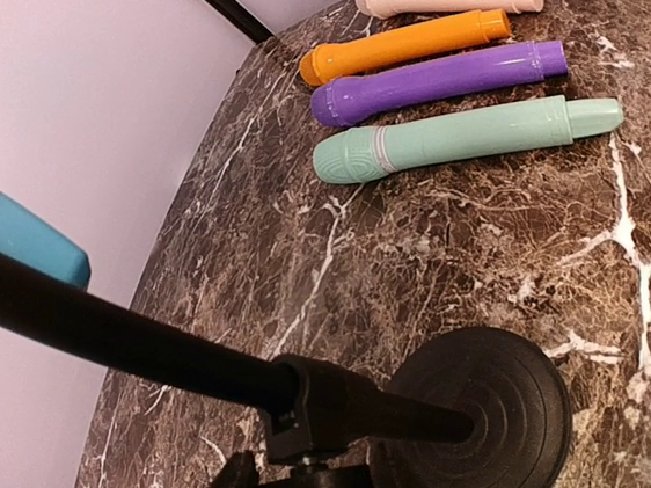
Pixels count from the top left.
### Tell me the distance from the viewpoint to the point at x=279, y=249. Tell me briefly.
That's 36.5 cm.

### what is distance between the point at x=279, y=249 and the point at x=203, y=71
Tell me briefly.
About 48.5 cm.

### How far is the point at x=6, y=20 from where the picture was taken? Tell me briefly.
Roughly 40.3 cm.

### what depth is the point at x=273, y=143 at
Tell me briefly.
It's roughly 46.4 cm from the lens.

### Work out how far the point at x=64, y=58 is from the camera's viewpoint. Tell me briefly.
About 48.5 cm from the camera.

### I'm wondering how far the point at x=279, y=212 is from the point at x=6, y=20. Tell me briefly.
Somewhere around 54.5 cm.

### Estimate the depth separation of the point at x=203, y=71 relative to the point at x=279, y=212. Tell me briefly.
28.0 cm more distance.

